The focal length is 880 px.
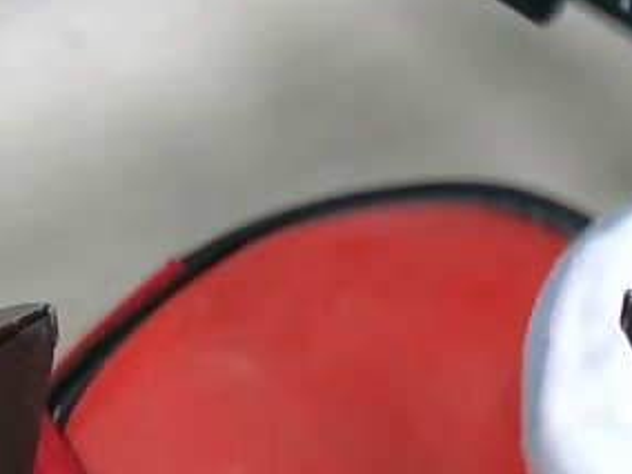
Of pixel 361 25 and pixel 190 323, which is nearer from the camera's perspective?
pixel 190 323

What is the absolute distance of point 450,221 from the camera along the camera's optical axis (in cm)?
24.7

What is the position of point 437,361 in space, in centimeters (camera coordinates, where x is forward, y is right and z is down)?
(22.6, 3.0, 3.2)

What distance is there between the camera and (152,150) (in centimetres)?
27.7

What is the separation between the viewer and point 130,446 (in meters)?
0.213

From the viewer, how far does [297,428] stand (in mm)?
218

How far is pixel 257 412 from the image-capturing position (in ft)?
0.720

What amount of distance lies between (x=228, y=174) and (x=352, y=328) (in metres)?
0.069

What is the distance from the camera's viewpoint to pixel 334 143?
275 millimetres

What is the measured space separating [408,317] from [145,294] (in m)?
0.070

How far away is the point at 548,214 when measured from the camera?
25.1cm

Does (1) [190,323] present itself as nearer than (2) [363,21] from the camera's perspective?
Yes

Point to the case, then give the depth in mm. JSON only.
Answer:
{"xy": [317, 428], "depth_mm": 218}

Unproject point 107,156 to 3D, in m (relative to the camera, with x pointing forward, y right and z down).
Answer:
(0.276, -0.066, -0.026)

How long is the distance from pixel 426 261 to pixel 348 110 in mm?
65

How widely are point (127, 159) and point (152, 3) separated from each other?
70 millimetres

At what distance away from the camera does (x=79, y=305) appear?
0.806ft
